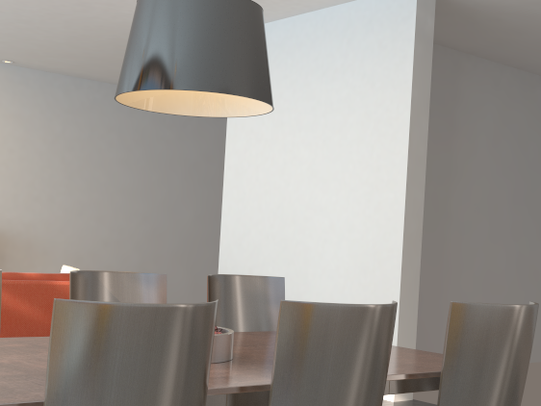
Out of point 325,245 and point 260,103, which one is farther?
point 325,245

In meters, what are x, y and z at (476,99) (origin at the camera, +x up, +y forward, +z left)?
(1.04, 8.78, -2.07)

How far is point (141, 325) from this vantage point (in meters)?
1.95

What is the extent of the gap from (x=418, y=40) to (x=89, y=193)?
5.85 meters

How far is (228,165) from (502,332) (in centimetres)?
543

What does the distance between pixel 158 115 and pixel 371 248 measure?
586 cm

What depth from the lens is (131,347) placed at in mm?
1942

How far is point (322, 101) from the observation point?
7243 mm

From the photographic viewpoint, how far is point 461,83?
8622mm

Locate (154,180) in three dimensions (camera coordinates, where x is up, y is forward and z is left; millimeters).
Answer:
(312, 11793, 1609)

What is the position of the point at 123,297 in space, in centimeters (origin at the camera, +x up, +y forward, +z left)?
(-42, 370, 64)

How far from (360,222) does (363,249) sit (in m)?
0.22

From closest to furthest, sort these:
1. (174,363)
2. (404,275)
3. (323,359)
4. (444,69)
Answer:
(174,363)
(323,359)
(404,275)
(444,69)

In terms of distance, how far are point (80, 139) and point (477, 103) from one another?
16.7 ft

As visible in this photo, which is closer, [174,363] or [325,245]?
[174,363]

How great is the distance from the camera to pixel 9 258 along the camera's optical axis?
10.4 m

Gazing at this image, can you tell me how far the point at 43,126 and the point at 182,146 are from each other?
2.14 meters

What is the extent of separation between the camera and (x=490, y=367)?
290 cm

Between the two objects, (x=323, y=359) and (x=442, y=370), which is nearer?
(x=323, y=359)

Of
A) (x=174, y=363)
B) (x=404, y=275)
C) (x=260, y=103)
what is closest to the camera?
(x=174, y=363)

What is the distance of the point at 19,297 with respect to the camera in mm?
5381

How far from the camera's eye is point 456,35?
7.97 metres

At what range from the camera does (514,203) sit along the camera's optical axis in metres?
9.24
